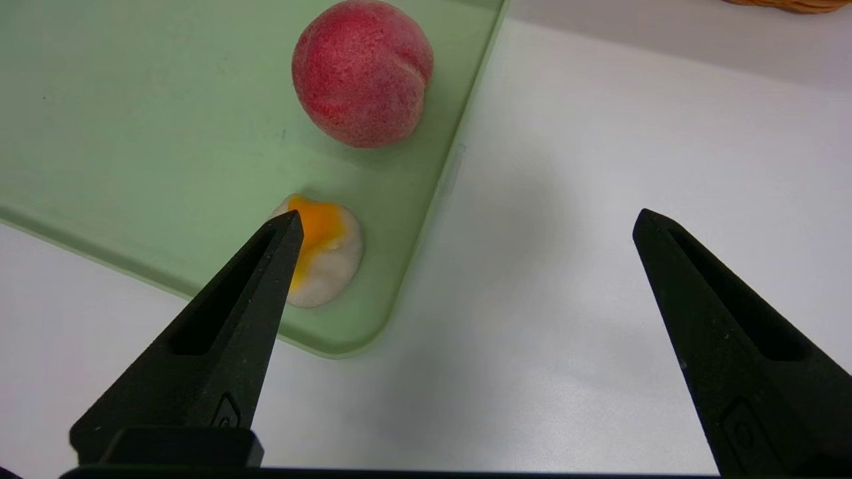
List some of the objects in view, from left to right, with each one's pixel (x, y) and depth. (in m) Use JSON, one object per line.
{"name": "green tray", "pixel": [148, 140], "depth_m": 0.283}
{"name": "white and orange dough", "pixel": [331, 252], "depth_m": 0.224}
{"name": "red peach", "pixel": [362, 70], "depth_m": 0.194}

